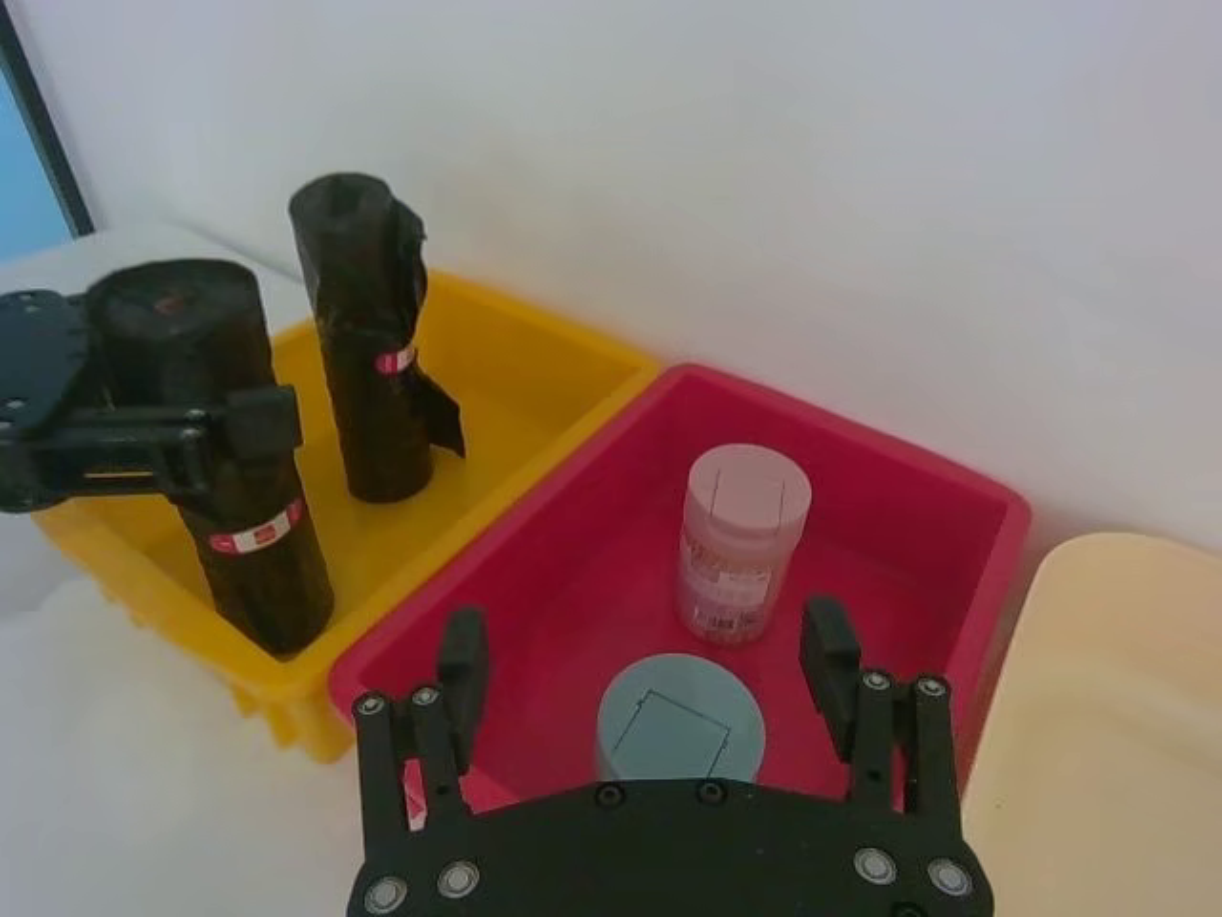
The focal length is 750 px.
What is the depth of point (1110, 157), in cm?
25.7
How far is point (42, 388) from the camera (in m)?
0.183
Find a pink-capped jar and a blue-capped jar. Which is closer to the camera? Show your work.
Pink-capped jar: pixel (745, 537), depth ≈ 28.8 cm
Blue-capped jar: pixel (669, 726), depth ≈ 21.9 cm
Depths: 21.9 < 28.8
Closer to the camera: blue-capped jar
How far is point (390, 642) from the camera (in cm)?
25.2
